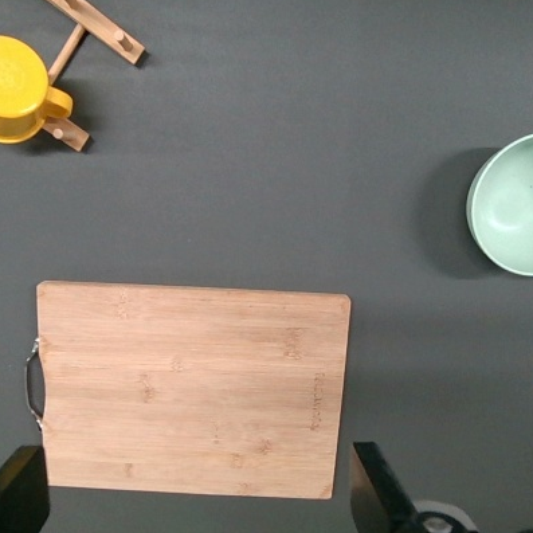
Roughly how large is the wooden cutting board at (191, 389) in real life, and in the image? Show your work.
True size ~ 32.7 cm
Endpoints: (45, 383), (341, 397)
Apparent size = sqrt((341 - 45)**2 + (397 - 383)**2) = 296 px
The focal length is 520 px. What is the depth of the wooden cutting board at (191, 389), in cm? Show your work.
Depth = focal length * true size / apparent size = 520 * 32.7 / 296 = 57.4 cm
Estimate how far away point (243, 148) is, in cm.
53.0
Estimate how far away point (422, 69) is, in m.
0.51
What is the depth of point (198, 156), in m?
0.53
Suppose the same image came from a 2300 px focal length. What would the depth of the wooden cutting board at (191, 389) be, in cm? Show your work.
Depth = focal length * true size / apparent size = 2300 * 32.7 / 296 = 254.1 cm
